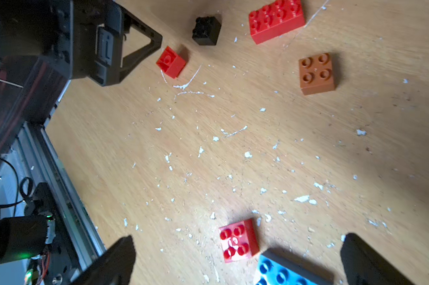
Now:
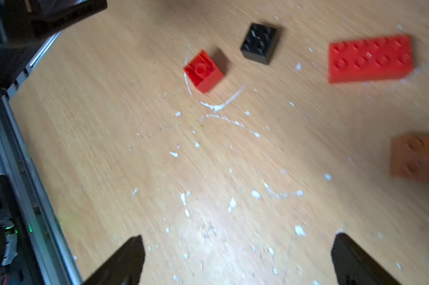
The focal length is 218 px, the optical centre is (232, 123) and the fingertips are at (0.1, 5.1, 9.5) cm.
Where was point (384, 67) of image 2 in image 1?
[284, 18]
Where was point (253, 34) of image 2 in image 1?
[198, 24]
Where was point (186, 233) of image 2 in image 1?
[171, 183]
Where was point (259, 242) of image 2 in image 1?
[221, 172]
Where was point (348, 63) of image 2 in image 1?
[260, 23]
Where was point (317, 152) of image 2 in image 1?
[253, 94]
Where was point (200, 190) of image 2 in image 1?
[178, 148]
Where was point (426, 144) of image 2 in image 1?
[314, 59]
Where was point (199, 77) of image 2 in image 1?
[167, 65]
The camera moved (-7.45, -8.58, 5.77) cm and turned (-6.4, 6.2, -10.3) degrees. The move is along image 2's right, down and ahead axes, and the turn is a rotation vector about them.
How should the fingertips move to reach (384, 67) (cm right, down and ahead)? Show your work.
In image 1: (284, 18)
Lens distortion: small
With the camera's turn undone = (284, 18) rotated by (6.4, -6.2, 10.3) degrees = (283, -1)
Shift in x = 283 - 384 = -101 px
Pixels from centre = 283 - 232 = 51 px
Depth = (focal length × move right - pixels from centre × move ahead) / shift = (218 × (-7.45) - 51 × 5.77) / (-101) = (-1624.1 - 294.27) / (-101) = -1918.37 / (-101) = 19.0 cm
Right of the camera ≈ 13.4 cm
Down from the camera ≈ -4.5 cm
From the fingertips = (right, down, depth) - fingertips = (13.4, -4.5, 19.0) - (0.1, 5.1, 9.5) = (13.3, -9.6, 9.5) cm
Would closing now pinch that exact spot? no
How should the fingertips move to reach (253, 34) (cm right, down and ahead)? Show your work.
In image 1: (198, 24)
Lens distortion: small
With the camera's turn undone = (198, 24) rotated by (6.4, -6.2, 10.3) degrees = (193, -17)
Shift in x = 193 - 253 = -60 px
Pixels from centre = 193 - 232 = -39 px
Depth = (focal length × move right - pixels from centre × move ahead) / shift = (218 × (-7.45) - (-39) × 5.77) / (-60) = (-1624.1 - (-225.03)) / (-60) = -1399.07 / (-60) = 23.3 cm
Right of the camera ≈ 2.3 cm
Down from the camera ≈ -9.0 cm
From the fingertips = (right, down, depth) - fingertips = (2.3, -9.0, 23.3) - (0.1, 5.1, 9.5) = (2.2, -14.1, 13.8) cm
Would closing now pinch that exact spot? no
